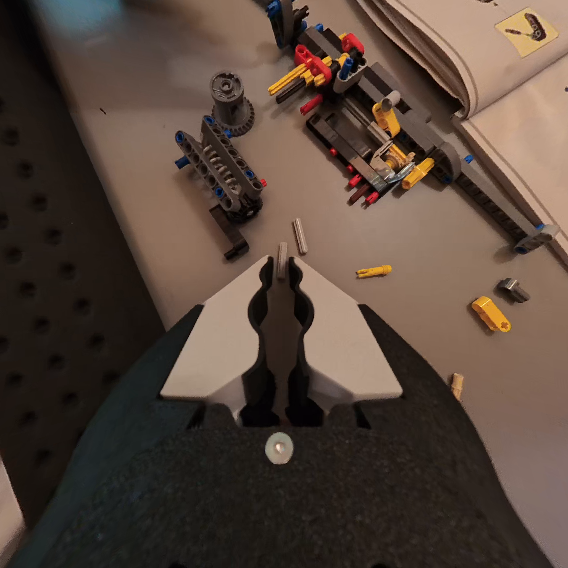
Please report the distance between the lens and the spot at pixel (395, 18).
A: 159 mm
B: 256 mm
A
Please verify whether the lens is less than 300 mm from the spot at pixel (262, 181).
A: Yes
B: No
A
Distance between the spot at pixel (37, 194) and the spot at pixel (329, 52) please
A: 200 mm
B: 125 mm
A
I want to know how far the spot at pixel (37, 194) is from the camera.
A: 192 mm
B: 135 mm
B
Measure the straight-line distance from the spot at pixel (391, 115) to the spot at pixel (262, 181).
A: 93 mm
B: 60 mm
A
